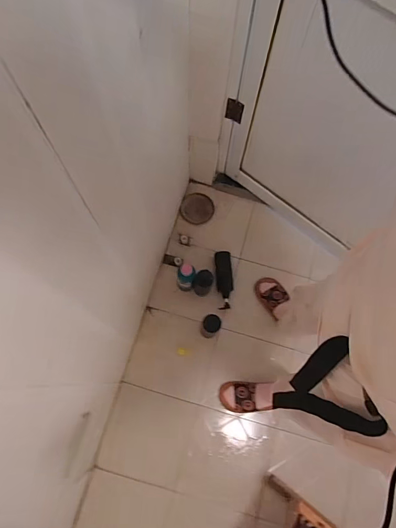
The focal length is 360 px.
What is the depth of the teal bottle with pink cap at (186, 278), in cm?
130.0
